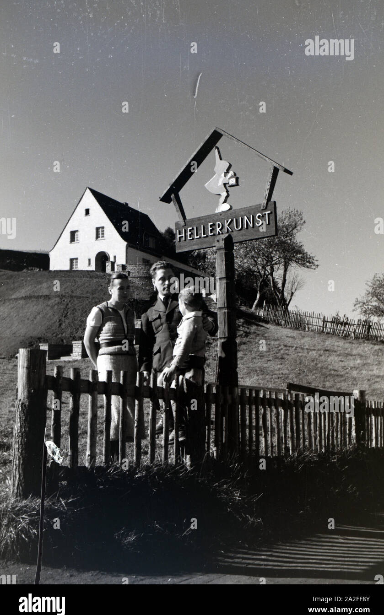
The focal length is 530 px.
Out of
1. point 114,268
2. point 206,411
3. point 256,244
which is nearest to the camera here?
point 206,411

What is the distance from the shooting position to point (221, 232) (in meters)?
6.15

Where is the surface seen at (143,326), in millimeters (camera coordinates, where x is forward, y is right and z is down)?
(5647, -522, 197)

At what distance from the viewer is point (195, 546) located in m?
4.22

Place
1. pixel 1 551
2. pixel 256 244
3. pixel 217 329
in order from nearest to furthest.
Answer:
pixel 1 551, pixel 217 329, pixel 256 244

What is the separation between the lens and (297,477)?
5.58m

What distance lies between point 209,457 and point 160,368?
3.57 ft

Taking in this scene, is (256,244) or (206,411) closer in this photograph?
(206,411)

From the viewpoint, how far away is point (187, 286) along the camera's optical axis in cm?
552

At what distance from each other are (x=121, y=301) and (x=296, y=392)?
2872 millimetres

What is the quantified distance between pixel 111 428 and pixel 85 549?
4.52ft

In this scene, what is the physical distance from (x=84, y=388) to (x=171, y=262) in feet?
11.1

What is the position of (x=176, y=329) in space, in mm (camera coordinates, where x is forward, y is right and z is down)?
(5567, -163, 228)

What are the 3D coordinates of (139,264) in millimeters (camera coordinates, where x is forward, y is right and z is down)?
(6870, -676, -561)

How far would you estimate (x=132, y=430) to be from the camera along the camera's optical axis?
5120mm

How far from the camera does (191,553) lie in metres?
4.14

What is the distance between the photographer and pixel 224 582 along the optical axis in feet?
12.8

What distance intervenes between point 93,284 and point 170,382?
2.99 meters

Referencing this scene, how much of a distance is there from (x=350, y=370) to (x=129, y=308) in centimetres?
417

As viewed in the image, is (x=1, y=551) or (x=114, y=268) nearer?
(x=1, y=551)

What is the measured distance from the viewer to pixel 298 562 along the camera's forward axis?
169 inches

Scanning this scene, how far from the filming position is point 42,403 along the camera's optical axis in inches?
153
